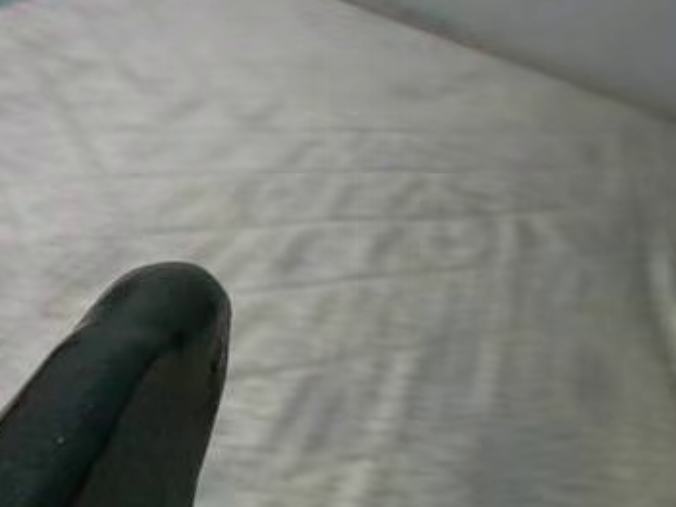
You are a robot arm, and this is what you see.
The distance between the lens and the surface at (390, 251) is 804 millimeters.
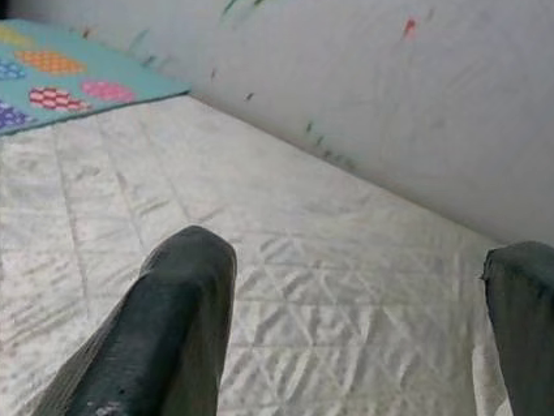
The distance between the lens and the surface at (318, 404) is 640 millimeters.
